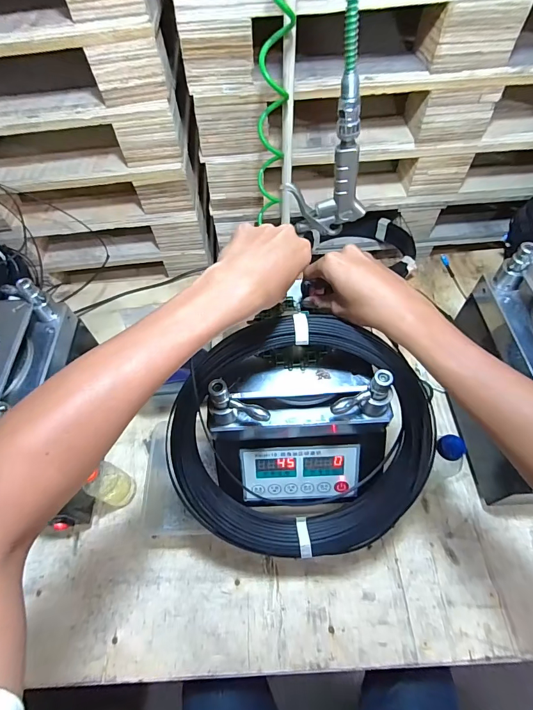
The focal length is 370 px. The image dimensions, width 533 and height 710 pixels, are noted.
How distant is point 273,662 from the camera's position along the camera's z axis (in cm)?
49.9

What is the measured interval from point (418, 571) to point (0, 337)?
66.8 cm

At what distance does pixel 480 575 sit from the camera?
1.786 feet

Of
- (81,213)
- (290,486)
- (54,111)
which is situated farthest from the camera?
(81,213)

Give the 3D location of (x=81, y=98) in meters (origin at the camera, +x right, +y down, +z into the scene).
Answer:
(-0.359, -0.499, 0.703)

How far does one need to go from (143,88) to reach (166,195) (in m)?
0.213

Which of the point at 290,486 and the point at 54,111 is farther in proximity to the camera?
the point at 54,111

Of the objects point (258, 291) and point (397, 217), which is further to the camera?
point (397, 217)

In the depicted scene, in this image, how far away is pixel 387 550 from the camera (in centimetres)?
56.6

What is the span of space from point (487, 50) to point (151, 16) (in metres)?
0.576

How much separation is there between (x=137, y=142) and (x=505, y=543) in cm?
95.9

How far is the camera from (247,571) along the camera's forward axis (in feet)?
1.827

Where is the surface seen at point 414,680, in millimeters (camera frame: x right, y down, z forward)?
(230, 506, 579)

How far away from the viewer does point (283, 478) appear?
0.492 meters

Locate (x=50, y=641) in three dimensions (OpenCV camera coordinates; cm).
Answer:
(-30.8, 40.8, 51.9)

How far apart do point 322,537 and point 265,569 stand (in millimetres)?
142

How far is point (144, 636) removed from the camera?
1.695ft

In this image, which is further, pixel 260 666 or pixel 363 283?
pixel 260 666

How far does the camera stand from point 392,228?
92.3cm

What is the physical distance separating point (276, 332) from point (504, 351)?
336 millimetres

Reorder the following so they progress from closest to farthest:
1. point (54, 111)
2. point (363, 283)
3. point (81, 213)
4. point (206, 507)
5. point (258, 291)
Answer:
point (258, 291) → point (363, 283) → point (206, 507) → point (54, 111) → point (81, 213)

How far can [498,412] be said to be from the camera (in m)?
0.312

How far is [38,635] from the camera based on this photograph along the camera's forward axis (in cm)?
52.3
